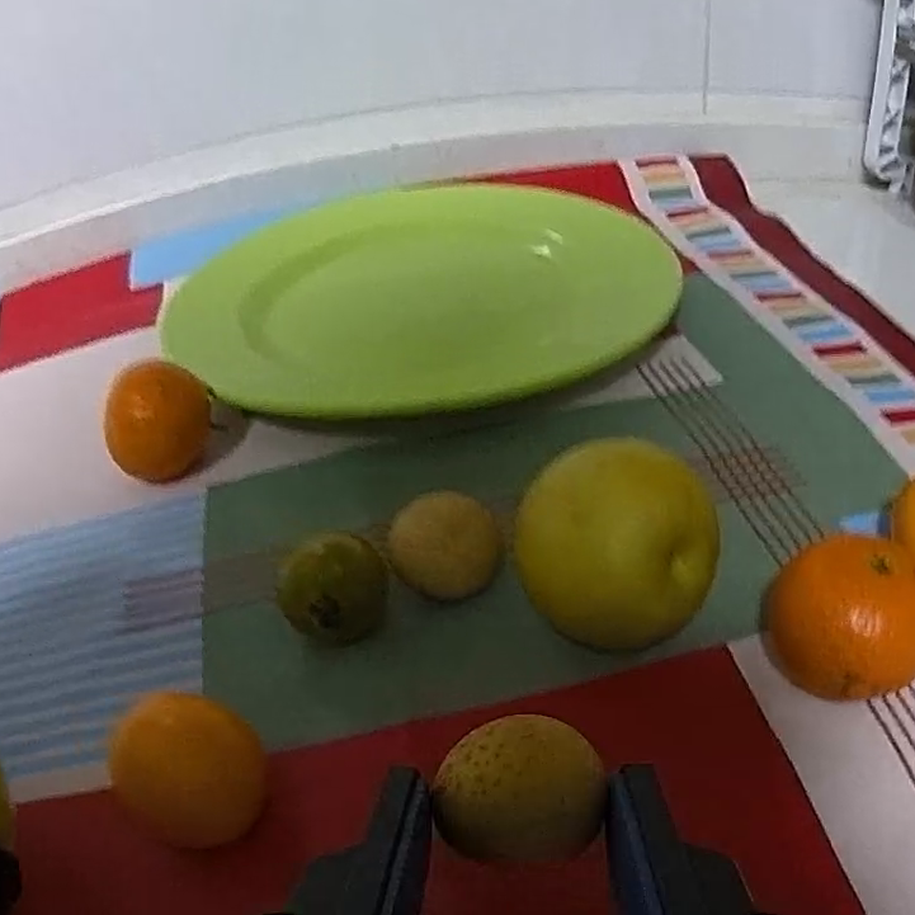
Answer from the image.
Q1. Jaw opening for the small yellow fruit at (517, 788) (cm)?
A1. 3

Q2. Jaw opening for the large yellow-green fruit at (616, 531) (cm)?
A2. 5

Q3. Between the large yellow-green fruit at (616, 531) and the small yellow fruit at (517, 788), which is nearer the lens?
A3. small yellow fruit

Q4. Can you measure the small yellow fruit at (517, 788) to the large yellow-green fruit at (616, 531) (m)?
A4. 0.07

